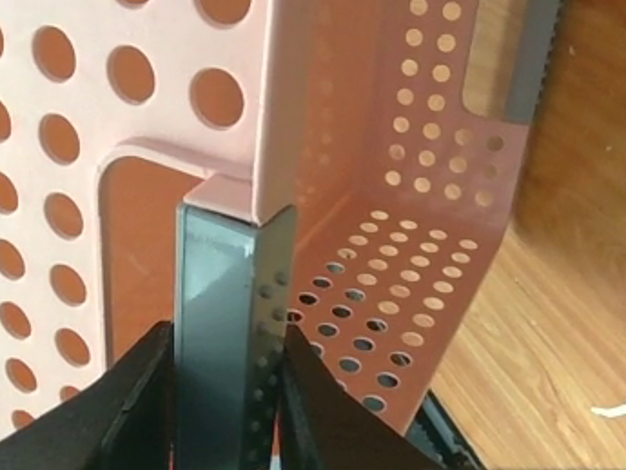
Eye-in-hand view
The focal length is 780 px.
From where the picture was taken, the point at column 26, row 336 is about 161 mm away.
Seen from the camera, the point at column 40, row 129 lies at a depth of 135 mm.
As for the point at column 331, row 300 and the point at column 543, row 412, the farther away is the point at column 543, row 412.
The distance from the camera to the point at column 222, row 409 is 121 mm.
From the viewpoint of this photo, the point at column 274, row 113 is 107 mm away.
The point at column 109, row 469 has a depth from the camera of 83 mm.
The real-world distance between the point at column 331, row 300 and the point at column 26, row 336 is approximately 160 mm.
